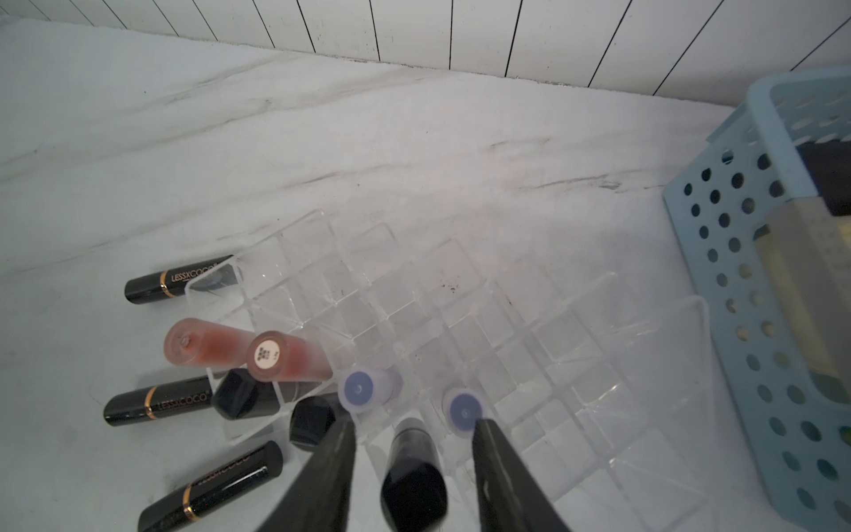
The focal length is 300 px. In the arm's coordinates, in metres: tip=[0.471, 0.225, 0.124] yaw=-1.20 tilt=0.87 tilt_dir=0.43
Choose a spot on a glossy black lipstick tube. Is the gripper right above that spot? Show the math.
Glossy black lipstick tube: at (187, 505)
Spot straight below the gripper: (425, 419)
Gap right in the image ≈ -0.137 m
Gap up in the image ≈ -0.043 m
Image right, in the arm's axes = (cos(yaw), sin(yaw)) = (cos(-1.20), sin(-1.20)) = (0.362, -0.932)
Image up, in the arm's axes = (-sin(yaw), cos(yaw)) = (0.932, 0.362)
Move = gap right * image right + gap up * image up = -0.137 * (0.362, -0.932) + (-0.043) * (0.932, 0.362) = (-0.090, 0.112) m
Goal = tip + move = (0.471, 0.225) + (-0.090, 0.112) = (0.381, 0.337) m
Length of the move = sqrt((-0.090)^2 + 0.112^2) = 0.144 m
Lined up (within 0.02 m)? 0.144 >= 0.02, so no
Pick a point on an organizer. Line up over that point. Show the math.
Organizer: at (746, 174)
Spot straight below the gripper: (425, 419)
Gap right in the image ≈ 0.167 m
Gap up in the image ≈ 0.109 m
Image right, in the arm's axes = (cos(yaw), sin(yaw)) = (cos(-1.20), sin(-1.20)) = (0.362, -0.932)
Image up, in the arm's axes = (-sin(yaw), cos(yaw)) = (0.932, 0.362)
Move = gap right * image right + gap up * image up = 0.167 * (0.362, -0.932) + 0.109 * (0.932, 0.362) = (0.162, -0.116) m
Goal = tip + move = (0.471, 0.225) + (0.162, -0.116) = (0.633, 0.109) m
Length of the move = sqrt(0.162^2 + (-0.116)^2) = 0.199 m
Lined up before the move (within 0.02 m)? 0.199 >= 0.02, so no
